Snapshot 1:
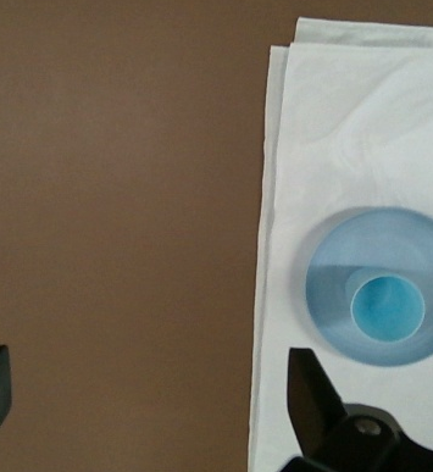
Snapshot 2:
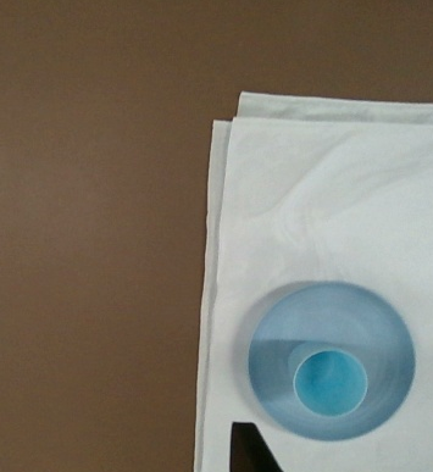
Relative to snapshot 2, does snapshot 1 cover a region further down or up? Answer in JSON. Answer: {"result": "down"}
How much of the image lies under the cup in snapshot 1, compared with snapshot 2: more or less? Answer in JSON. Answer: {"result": "more"}
